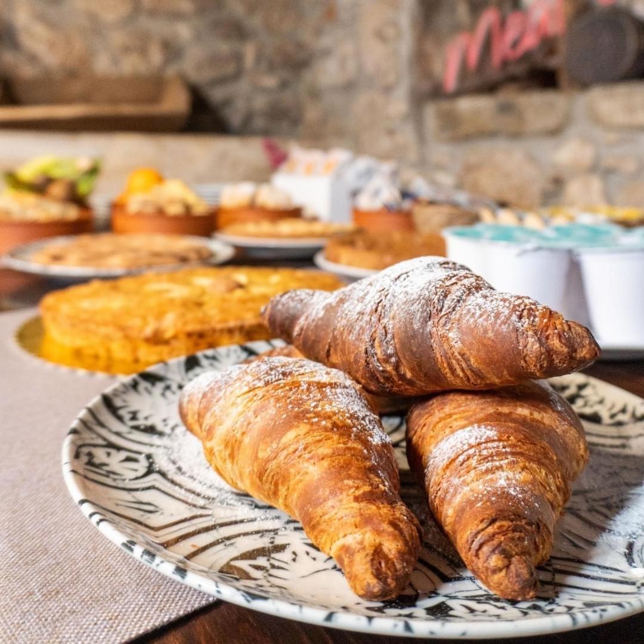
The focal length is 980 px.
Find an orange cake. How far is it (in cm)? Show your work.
Location: (163, 315)
Endpoints: (45, 336), (338, 282)
Size in pixels = √((338 − 45)² + (336 − 282)²) = 298 px
Actual size ≈ 22.3 cm
Distance = focal length × actual size ÷ size in pixels = 980 × 22.3 ÷ 298 = 73.3 cm
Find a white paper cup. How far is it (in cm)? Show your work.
Location: (530, 272)
Endpoints: (488, 257), (566, 284)
Size in pixels = √((566 − 488)² + (284 − 257)²) = 83 px
Actual size ≈ 5.6 cm
Distance = focal length × actual size ÷ size in pixels = 980 × 5.6 ÷ 83 = 66.1 cm
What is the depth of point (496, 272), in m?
0.674
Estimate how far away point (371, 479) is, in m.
0.477
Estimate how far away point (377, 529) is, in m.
0.462
